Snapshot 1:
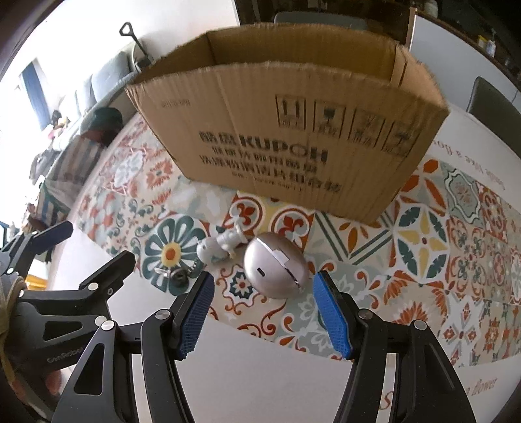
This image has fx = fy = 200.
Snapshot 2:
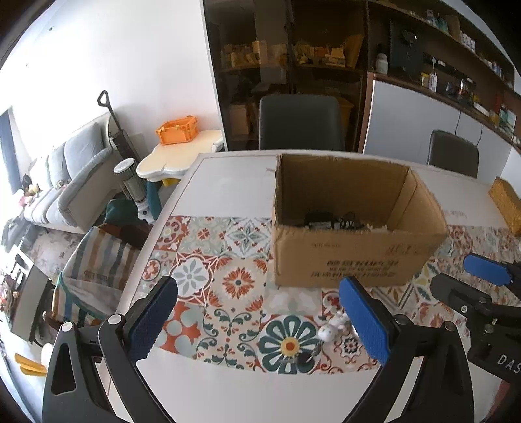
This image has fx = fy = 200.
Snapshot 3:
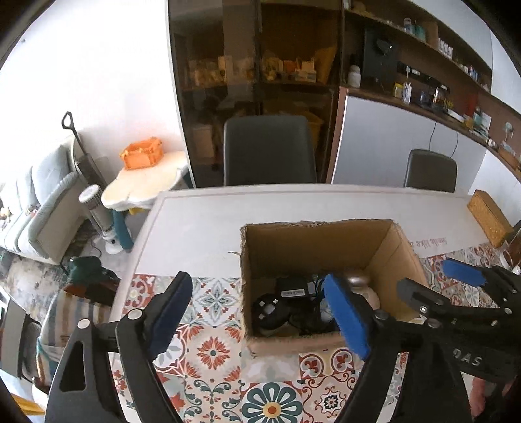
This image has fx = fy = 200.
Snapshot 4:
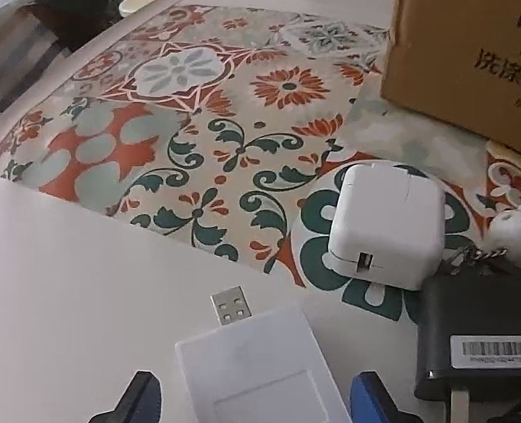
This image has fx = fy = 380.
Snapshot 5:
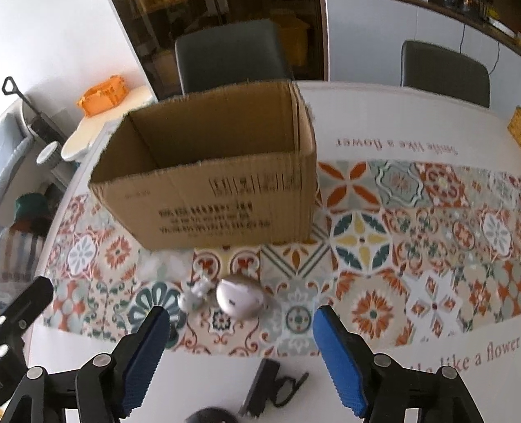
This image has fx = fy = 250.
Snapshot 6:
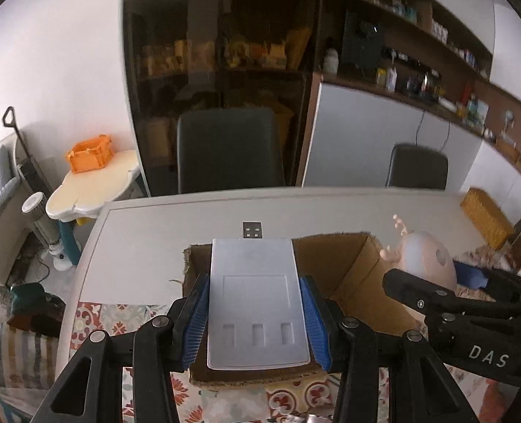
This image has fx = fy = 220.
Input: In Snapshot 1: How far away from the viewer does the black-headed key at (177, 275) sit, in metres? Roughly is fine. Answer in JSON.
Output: {"answer_m": 0.20}
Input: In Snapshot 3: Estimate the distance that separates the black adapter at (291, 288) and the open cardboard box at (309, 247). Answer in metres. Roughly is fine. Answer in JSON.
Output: {"answer_m": 0.07}
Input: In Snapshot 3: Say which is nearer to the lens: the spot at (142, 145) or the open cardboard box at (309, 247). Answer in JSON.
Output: {"answer": "open cardboard box at (309, 247)"}
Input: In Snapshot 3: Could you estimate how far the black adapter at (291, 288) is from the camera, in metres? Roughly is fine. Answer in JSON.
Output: {"answer_m": 0.31}
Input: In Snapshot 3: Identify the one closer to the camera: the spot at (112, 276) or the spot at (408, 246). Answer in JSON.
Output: {"answer": "spot at (408, 246)"}
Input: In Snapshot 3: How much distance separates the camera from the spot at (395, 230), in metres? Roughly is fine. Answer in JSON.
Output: {"answer_m": 0.26}
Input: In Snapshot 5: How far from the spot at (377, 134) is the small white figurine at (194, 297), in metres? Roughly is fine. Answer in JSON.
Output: {"answer_m": 0.43}
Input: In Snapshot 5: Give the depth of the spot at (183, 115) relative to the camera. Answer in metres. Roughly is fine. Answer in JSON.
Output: {"answer_m": 0.32}
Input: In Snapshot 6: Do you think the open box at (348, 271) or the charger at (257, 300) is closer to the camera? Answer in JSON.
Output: {"answer": "charger"}
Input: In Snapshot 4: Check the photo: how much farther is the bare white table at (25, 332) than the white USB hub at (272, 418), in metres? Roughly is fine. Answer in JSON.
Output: {"answer_m": 0.04}
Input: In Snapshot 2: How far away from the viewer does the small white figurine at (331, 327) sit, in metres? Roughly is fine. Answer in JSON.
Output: {"answer_m": 0.24}
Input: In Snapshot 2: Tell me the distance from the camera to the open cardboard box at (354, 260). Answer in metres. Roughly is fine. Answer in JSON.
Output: {"answer_m": 0.23}
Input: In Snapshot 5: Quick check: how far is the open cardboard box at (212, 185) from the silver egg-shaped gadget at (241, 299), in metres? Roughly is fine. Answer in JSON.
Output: {"answer_m": 0.13}
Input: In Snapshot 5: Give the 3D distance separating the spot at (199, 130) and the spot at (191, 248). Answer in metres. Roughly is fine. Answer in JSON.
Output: {"answer_m": 0.17}
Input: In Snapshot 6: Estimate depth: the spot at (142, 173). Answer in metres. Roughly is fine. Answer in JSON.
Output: {"answer_m": 1.06}
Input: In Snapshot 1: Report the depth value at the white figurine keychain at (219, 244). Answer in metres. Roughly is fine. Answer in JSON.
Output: {"answer_m": 0.18}
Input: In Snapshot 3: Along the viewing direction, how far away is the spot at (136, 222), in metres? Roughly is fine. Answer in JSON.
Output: {"answer_m": 1.34}
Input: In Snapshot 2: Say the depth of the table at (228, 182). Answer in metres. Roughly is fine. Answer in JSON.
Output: {"answer_m": 0.52}
